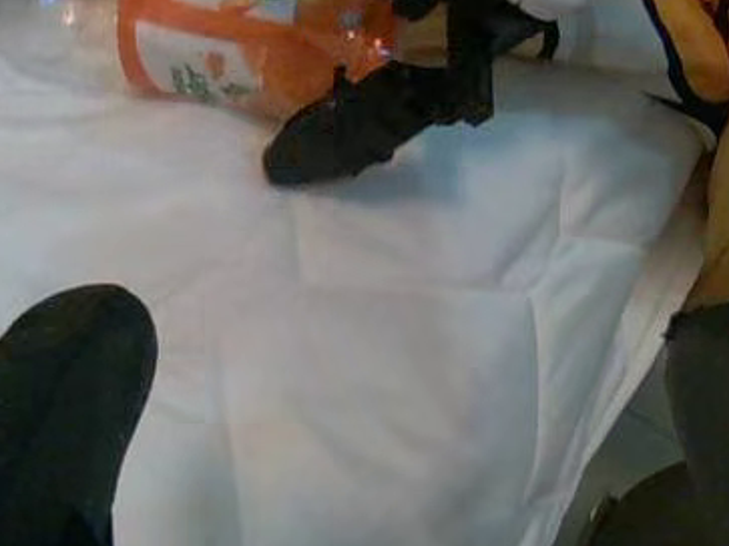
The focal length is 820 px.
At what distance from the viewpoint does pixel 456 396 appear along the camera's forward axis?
0.276 m

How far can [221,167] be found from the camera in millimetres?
288

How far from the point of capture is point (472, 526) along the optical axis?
0.270 m

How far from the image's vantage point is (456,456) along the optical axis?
0.270 metres

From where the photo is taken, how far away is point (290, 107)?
0.931 feet

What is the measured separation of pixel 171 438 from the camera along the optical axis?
24.5 centimetres

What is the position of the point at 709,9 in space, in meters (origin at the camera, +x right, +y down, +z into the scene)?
(0.142, -0.109, 0.342)

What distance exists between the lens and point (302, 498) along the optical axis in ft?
0.809

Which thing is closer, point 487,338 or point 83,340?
point 83,340

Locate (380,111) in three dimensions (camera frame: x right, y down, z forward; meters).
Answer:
(0.005, -0.049, 0.250)

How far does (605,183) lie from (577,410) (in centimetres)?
9.0

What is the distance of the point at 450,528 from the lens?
0.865 ft

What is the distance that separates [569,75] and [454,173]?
73 millimetres

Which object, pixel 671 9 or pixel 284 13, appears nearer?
pixel 284 13

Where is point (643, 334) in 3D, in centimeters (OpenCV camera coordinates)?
(12.4, 2.7, 37.0)

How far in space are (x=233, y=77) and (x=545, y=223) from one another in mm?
126

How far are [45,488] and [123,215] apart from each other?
0.216 meters

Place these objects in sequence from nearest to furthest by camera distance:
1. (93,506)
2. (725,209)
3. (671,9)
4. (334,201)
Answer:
1. (93,506)
2. (334,201)
3. (671,9)
4. (725,209)

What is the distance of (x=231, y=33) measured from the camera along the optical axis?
0.272 metres

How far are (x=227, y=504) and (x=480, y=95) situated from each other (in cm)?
14.0

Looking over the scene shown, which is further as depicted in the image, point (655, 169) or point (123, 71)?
point (655, 169)

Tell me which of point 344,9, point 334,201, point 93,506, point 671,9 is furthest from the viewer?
point 671,9

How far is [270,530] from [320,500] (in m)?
0.017
